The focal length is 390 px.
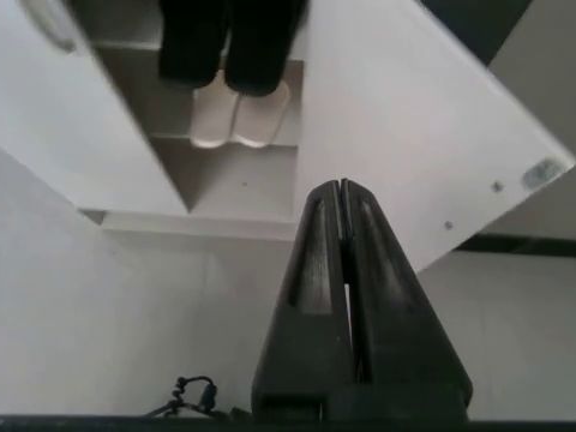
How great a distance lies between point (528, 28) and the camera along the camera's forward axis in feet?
1.248

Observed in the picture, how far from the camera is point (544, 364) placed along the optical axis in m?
1.051

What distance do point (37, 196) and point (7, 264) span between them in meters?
0.220

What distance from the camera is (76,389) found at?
3.437 ft

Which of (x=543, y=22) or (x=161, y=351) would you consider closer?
(x=543, y=22)

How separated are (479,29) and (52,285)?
120.2cm

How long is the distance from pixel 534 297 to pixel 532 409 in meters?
0.310

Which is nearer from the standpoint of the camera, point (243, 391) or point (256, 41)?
point (256, 41)

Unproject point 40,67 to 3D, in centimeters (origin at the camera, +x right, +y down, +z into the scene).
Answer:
(-29.0, -17.4, 47.4)

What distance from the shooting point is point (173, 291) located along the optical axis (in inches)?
44.45

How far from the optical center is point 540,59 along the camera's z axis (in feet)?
1.345

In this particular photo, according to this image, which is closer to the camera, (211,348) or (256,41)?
(256,41)

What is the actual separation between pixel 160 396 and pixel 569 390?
3.644 ft

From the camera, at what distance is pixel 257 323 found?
1095mm

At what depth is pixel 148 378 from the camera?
1.055 meters

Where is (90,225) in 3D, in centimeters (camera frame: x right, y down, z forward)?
(-59.1, 2.7, 121.1)

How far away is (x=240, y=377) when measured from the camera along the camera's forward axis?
1.056 metres
